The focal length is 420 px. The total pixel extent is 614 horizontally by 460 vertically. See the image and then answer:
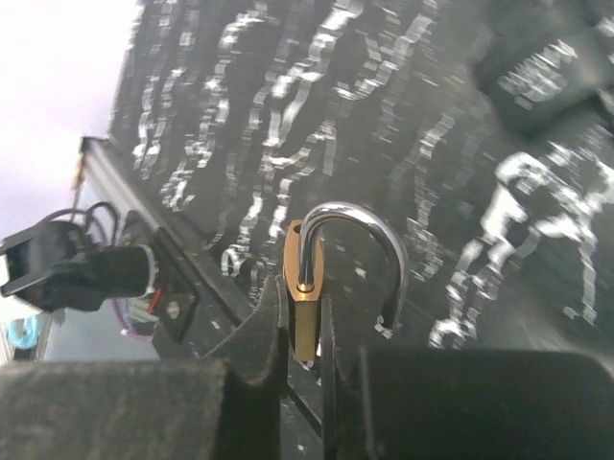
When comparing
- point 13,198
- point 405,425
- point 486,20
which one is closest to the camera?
point 405,425

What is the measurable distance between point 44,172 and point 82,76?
169mm

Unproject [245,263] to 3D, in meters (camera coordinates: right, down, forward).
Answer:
(-0.058, 0.031, 0.391)

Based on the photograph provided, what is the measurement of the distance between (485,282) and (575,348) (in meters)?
0.054

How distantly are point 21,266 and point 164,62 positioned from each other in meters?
0.285

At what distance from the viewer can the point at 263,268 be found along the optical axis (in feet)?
1.223

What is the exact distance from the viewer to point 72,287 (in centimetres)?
41.3

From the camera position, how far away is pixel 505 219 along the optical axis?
0.229 m

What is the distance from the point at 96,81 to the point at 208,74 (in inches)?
12.42

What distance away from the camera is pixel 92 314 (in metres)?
0.658

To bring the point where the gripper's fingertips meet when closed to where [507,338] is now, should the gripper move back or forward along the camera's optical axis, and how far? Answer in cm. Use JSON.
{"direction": "forward", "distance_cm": 7.7}

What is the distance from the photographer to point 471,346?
24.0cm

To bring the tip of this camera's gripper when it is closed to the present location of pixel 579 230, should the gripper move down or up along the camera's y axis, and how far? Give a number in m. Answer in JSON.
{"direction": "up", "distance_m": 0.020}

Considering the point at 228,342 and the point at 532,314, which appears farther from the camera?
the point at 532,314

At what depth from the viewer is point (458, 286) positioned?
9.71 inches

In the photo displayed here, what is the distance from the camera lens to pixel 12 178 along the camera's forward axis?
25.80 inches

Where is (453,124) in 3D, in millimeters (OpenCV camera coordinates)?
(89, -65, 252)

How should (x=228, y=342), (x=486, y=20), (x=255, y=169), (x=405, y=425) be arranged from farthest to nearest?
(x=255, y=169), (x=486, y=20), (x=228, y=342), (x=405, y=425)

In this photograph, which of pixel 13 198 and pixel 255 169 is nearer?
pixel 255 169

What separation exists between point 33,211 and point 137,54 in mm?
337

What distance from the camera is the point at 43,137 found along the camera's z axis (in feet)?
2.143

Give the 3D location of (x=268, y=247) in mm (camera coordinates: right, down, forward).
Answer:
(-34, 16, 369)

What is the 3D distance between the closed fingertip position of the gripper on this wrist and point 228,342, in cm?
6.3

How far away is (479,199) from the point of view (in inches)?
9.44

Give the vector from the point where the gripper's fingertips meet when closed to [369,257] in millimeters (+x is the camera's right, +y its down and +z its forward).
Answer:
(43, -1, 144)

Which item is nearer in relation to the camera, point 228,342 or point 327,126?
point 228,342

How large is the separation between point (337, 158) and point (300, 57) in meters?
0.099
